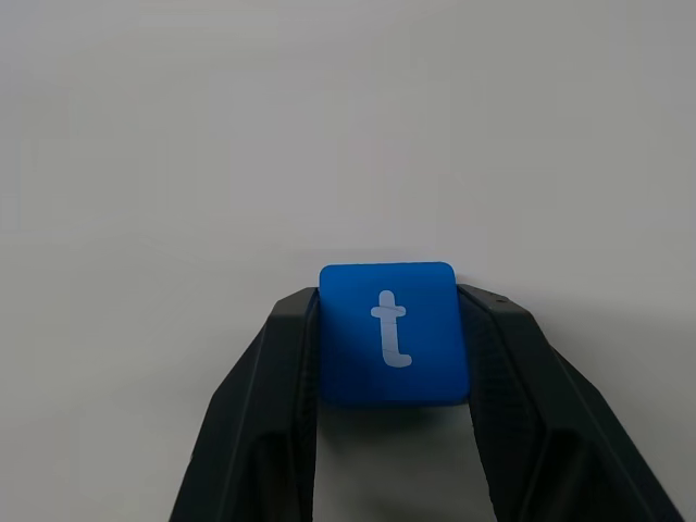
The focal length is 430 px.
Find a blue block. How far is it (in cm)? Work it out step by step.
Pixel: (389, 321)
Endpoints: (393, 264), (395, 405)
Size in pixels = √((395 - 393)² + (405 - 264)²) = 141 px
Actual size ≈ 3.0 cm
Distance = focal length · actual size / size in pixels = 430 · 3.0 / 141 = 9.1 cm
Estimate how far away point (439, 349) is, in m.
0.09
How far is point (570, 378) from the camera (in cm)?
6.4
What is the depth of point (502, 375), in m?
0.07
